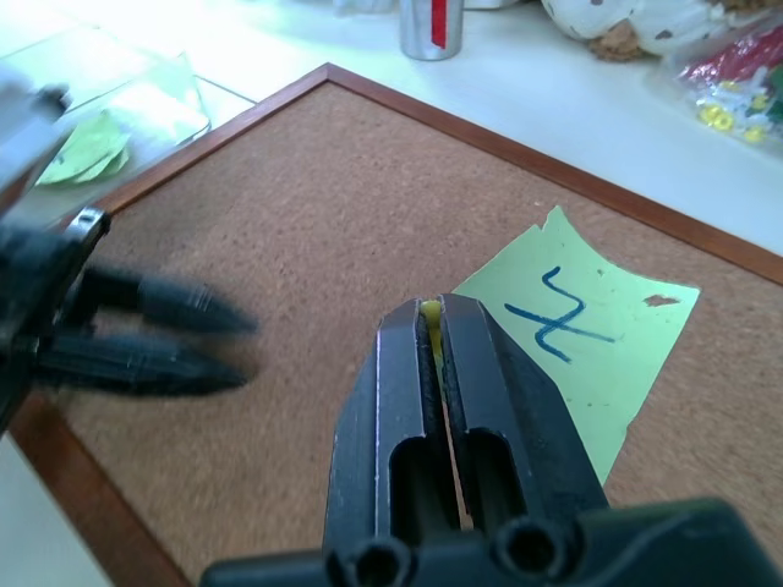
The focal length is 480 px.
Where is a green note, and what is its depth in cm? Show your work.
Location: (574, 336)
Edge pixels: (527, 230), (651, 386)
Apparent size = sqrt((651 - 527)^2 + (386 - 230)^2) = 199 px
Actual size: about 9.9 cm
Depth = focal length * actual size / apparent size = 480 * 9.9 / 199 = 23.9 cm
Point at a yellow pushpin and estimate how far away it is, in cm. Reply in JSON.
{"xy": [428, 314], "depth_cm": 9.0}
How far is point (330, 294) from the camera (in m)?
0.24
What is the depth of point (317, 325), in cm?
23.0
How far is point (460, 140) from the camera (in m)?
0.31
